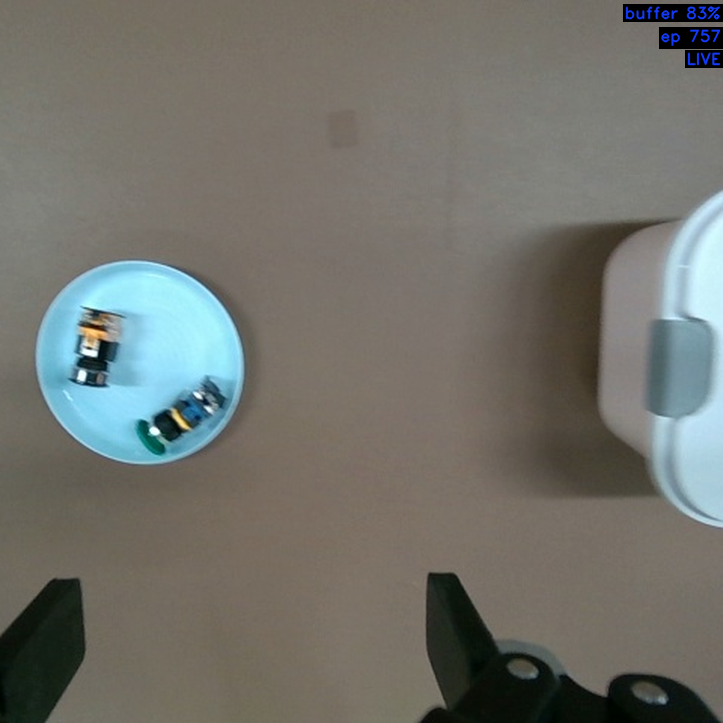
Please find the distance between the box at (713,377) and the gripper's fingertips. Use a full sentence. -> The box at (713,377) is located 36.0cm from the end effector's fingertips.
